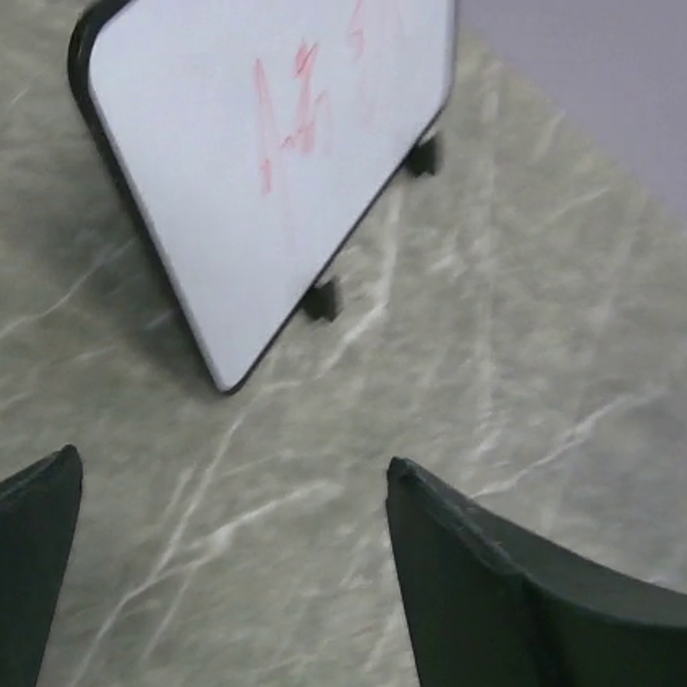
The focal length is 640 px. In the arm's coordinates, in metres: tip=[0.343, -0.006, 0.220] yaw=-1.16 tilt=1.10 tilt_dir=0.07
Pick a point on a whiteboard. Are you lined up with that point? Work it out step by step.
Whiteboard: pixel (256, 121)
Where the gripper would land if it went straight down: (25, 467)
Error right in the picture: about 0.066 m
Error up in the picture: about 0.154 m
Picture right, in the arm's axes = (cos(yaw), sin(yaw)) = (cos(-1.16), sin(-1.16)) = (0.399, -0.917)
Picture up, in the arm's axes = (-sin(yaw), cos(yaw)) = (0.917, 0.399)
Move = error right * picture right + error up * picture up = 0.066 * (0.399, -0.917) + 0.154 * (0.917, 0.399) = (0.168, 0.001) m
Target = tip + move = (0.343, -0.006) + (0.168, 0.001) = (0.511, -0.005) m
Distance to move = sqrt(0.168^2 + 0.001^2) = 0.168 m
Lined up (within 0.02 m)? 0.168 >= 0.02, so no
